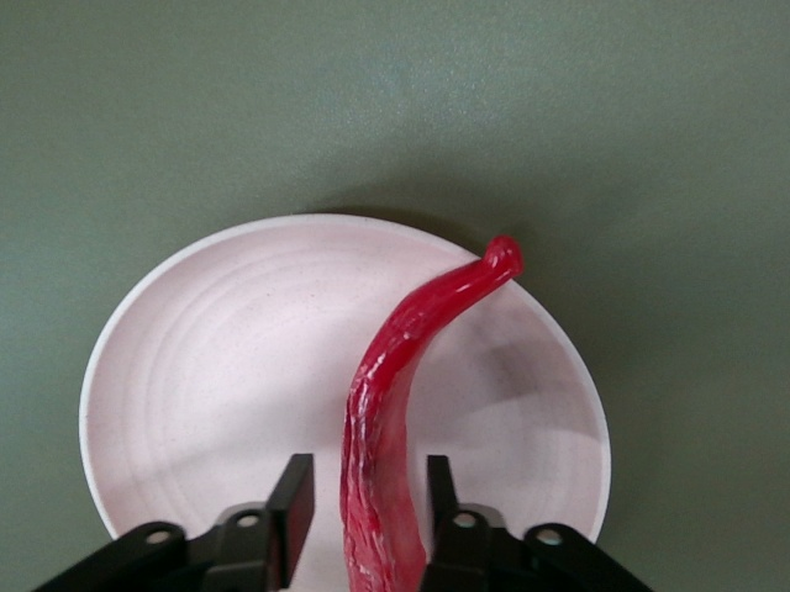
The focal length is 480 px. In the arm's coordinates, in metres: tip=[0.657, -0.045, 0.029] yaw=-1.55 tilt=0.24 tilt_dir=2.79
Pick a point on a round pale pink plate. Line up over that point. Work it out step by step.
Round pale pink plate: at (224, 363)
Spot straight below the gripper: (368, 482)
Error right in the picture ≈ -0.060 m
Error up in the picture ≈ 0.030 m
Picture right, in the arm's axes = (cos(yaw), sin(yaw)) = (cos(-1.55), sin(-1.55)) = (0.021, -1.000)
Picture up, in the arm's axes = (-sin(yaw), cos(yaw)) = (1.000, 0.021)
Move = error right × picture right + error up × picture up = -0.060 × (0.021, -1.000) + 0.030 × (1.000, 0.021) = (0.029, 0.061) m
Goal = tip + move = (0.657, -0.045) + (0.029, 0.061) = (0.686, 0.016) m
Length of the move = √(0.029² + 0.061²) = 0.068 m
Lined up already (within 0.02 m)? 0.068 ≥ 0.02, so no
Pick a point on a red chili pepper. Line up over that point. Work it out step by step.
Red chili pepper: at (385, 554)
Spot straight below the gripper: (368, 482)
Error right in the picture ≈ 0.006 m
Error up in the picture ≈ -0.026 m
Picture right, in the arm's axes = (cos(yaw), sin(yaw)) = (cos(-1.55), sin(-1.55)) = (0.021, -1.000)
Picture up, in the arm's axes = (-sin(yaw), cos(yaw)) = (1.000, 0.021)
Move = error right × picture right + error up × picture up = 0.006 × (0.021, -1.000) + (-0.026) × (1.000, 0.021) = (-0.026, -0.007) m
Goal = tip + move = (0.657, -0.045) + (-0.026, -0.007) = (0.631, -0.052) m
Length of the move = √((-0.026)² + (-0.007)²) = 0.027 m
Lined up already (within 0.02 m)? 0.027 ≥ 0.02, so no
